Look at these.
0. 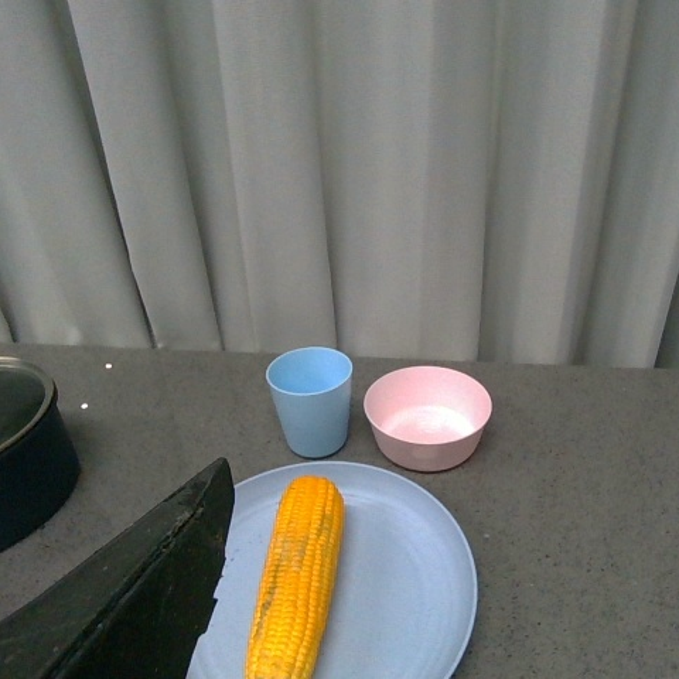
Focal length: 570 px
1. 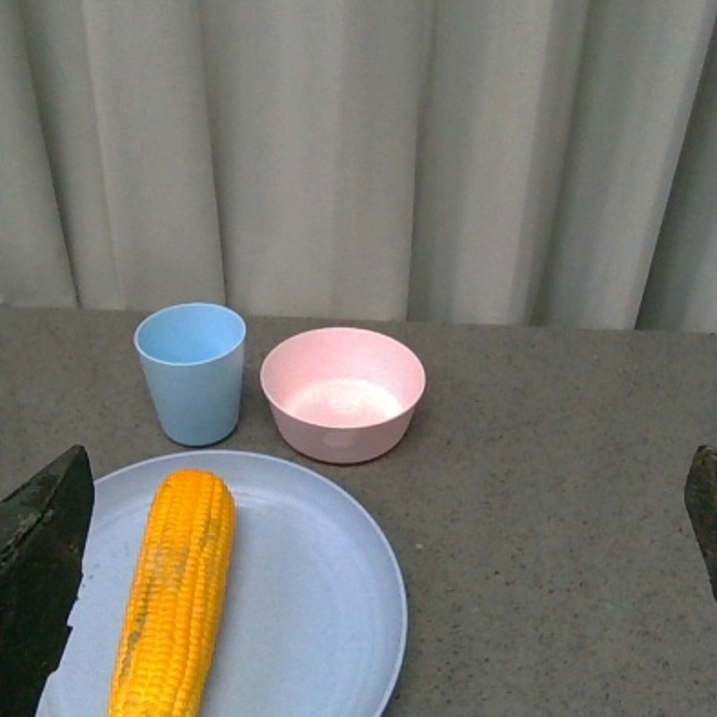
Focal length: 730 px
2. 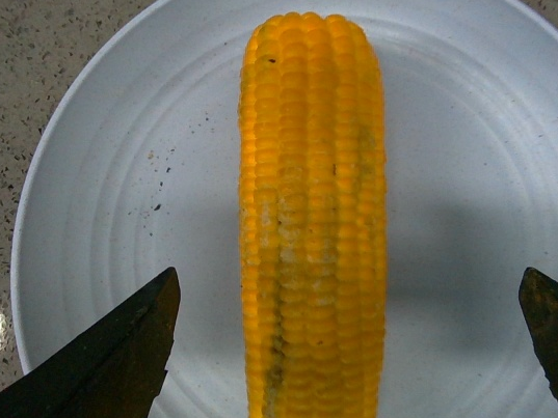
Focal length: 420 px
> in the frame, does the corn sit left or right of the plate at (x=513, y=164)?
Left
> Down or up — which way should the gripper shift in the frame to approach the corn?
Up
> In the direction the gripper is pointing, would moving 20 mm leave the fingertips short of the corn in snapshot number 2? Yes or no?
Yes
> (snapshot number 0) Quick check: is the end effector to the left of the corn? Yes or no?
No
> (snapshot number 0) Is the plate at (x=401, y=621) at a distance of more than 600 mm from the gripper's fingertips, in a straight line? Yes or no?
No
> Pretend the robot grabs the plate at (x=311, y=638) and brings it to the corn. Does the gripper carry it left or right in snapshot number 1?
Left
